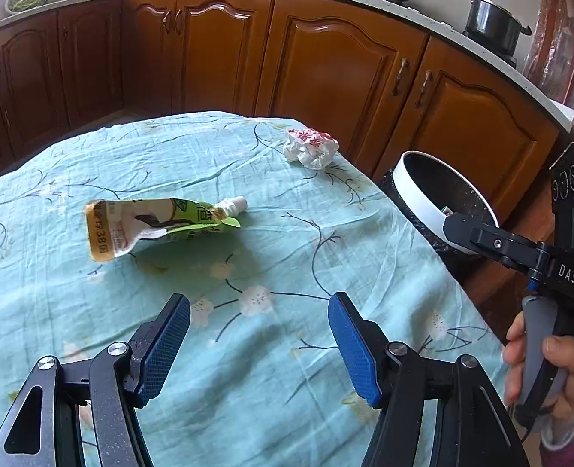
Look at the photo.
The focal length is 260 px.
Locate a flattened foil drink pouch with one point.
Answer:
154,226
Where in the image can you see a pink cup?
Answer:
I can't answer that: there isn't a pink cup in the photo.
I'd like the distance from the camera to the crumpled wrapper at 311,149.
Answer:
About 29.8 centimeters.
